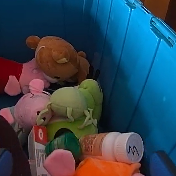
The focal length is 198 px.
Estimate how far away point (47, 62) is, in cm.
44.7
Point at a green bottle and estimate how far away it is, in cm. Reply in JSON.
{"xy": [64, 142], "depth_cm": 28.6}
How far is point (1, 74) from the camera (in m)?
0.49
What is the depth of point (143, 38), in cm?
26.9
